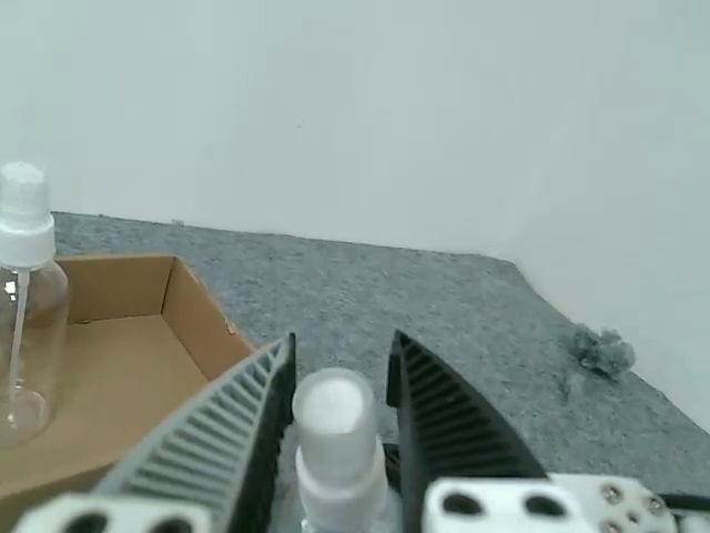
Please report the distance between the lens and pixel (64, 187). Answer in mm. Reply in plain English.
Looks like 540mm.

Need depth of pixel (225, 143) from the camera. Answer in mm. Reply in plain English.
It's roughly 586mm from the lens.

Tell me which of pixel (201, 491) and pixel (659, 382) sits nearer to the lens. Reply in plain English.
Pretty sure it's pixel (201, 491).

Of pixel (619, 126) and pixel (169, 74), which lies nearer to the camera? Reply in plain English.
That's pixel (169, 74).

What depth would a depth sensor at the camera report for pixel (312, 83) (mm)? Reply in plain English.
I'd say 584mm.

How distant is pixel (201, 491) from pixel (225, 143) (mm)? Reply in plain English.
Just about 555mm.

